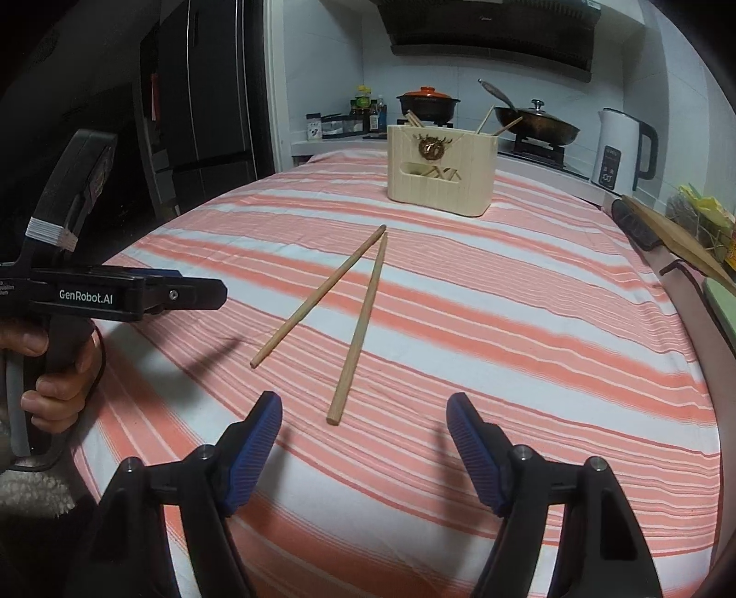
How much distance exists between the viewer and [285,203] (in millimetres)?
444

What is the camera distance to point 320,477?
11.9cm

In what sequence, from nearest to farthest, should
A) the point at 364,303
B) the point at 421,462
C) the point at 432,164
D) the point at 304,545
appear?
the point at 304,545, the point at 421,462, the point at 364,303, the point at 432,164

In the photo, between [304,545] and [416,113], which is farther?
[416,113]

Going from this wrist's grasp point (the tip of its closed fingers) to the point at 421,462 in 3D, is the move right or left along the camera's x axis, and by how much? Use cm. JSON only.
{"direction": "right", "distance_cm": 2.7}

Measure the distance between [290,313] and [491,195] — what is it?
0.379m

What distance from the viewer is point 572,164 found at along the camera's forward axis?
0.839 m

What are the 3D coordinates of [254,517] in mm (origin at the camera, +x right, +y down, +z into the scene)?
(-50, 93, 100)

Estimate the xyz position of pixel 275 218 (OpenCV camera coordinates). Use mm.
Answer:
(-129, -147, 387)

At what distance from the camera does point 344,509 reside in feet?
0.349

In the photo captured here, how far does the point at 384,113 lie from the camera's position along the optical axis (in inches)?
43.78

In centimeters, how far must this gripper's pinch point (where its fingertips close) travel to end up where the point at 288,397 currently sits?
5.3

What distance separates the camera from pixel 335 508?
0.351 ft

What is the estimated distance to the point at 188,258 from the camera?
307 mm

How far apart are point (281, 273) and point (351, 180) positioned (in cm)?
37.0

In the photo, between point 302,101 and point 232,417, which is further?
point 302,101

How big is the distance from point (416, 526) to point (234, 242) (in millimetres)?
356

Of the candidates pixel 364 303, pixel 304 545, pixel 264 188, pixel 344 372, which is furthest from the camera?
pixel 264 188

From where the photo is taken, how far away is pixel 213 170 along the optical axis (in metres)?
1.067

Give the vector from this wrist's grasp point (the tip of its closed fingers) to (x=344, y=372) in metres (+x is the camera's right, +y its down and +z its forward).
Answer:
(-0.012, -0.004, 0.038)

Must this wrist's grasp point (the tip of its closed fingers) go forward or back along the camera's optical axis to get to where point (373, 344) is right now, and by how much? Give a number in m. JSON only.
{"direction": "forward", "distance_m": 0.058}

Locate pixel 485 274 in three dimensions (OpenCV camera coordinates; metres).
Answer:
(0.117, -0.042, 0.251)

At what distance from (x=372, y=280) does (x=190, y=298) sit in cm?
15.3

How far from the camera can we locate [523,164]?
1.873 feet

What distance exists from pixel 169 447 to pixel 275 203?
0.425 meters

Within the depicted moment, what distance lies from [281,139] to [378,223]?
30.20 inches

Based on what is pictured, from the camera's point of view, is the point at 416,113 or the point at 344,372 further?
the point at 416,113
